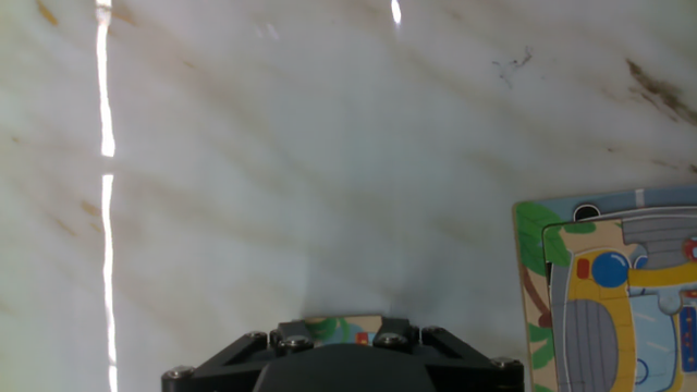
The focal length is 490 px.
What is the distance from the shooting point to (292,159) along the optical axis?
26.1 cm

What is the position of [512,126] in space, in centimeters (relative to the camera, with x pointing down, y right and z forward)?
(-3.4, 8.3, 25.6)

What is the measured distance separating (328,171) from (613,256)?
0.499ft

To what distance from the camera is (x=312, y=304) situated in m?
0.26

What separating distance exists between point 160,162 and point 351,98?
0.11 metres

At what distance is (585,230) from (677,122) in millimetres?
73

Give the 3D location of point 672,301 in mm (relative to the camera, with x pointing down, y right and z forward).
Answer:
(56, 163, 251)

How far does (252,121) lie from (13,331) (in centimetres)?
17.4

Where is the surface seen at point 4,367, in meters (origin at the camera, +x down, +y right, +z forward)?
(0.097, -0.190, 0.269)

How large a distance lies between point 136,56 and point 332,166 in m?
0.12

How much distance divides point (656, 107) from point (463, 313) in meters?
0.14

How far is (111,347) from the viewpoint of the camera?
0.874 ft

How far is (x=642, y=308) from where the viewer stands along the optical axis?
0.822ft

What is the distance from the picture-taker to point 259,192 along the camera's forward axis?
0.26m

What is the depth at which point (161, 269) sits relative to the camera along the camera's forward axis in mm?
265

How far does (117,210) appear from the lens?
0.870ft

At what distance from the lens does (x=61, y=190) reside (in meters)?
0.27

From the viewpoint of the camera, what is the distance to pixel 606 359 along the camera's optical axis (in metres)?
0.25
